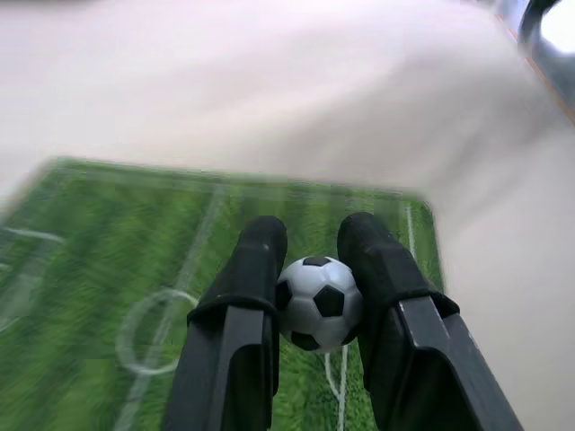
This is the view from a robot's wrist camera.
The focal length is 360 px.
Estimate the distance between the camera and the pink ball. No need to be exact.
The camera can't see the pink ball from here.
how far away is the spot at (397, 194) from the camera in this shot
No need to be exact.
Roughly 20 centimeters from the viewpoint.
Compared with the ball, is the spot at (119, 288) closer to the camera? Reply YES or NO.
NO.
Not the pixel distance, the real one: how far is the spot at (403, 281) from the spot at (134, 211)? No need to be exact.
Around 18 centimeters.
